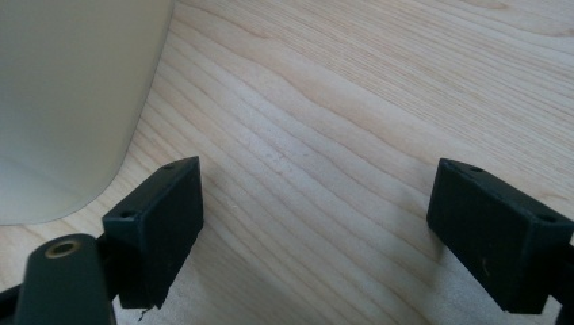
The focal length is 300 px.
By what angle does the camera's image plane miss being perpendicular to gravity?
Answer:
About 27°.
